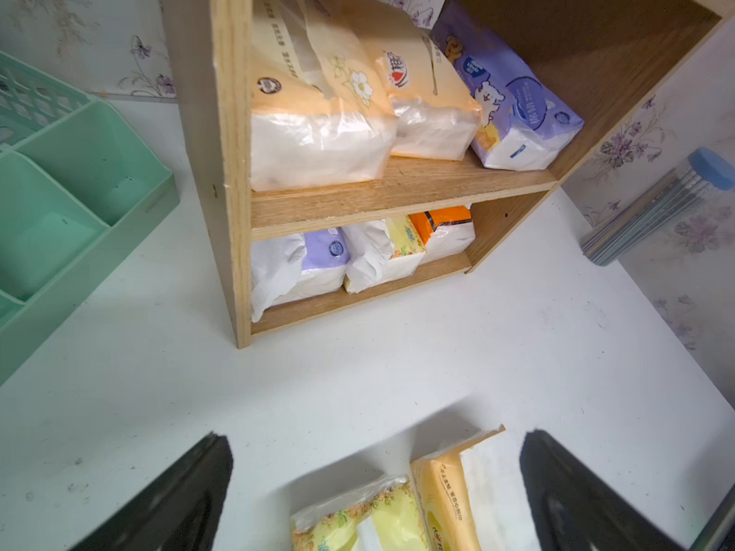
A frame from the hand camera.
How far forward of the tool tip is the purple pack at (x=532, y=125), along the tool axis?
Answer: 21.6 centimeters
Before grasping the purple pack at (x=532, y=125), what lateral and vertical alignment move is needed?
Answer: right by 12.7 centimeters, up by 7.4 centimeters
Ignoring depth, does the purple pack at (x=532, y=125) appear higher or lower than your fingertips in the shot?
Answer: higher
